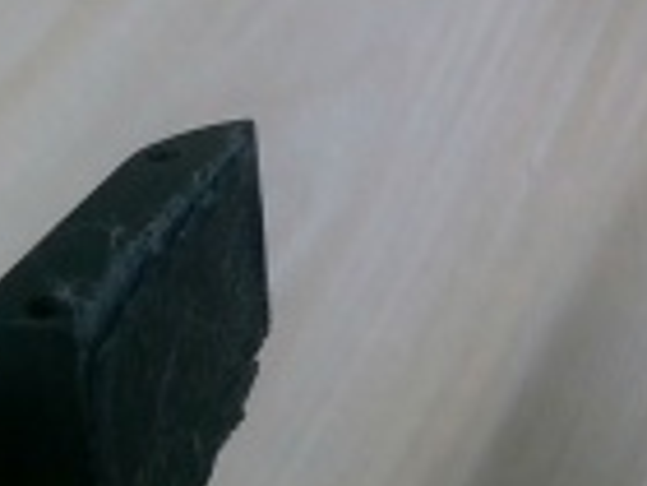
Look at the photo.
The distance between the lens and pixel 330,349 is 6.5 inches.
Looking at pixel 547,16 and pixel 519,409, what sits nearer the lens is pixel 519,409.
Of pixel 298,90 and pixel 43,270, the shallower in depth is pixel 43,270.
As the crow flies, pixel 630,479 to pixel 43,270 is 4.2 inches.
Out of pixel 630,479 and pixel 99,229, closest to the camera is pixel 99,229.
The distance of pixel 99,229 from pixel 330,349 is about 3.5 inches.
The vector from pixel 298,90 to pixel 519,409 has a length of 2.7 inches.
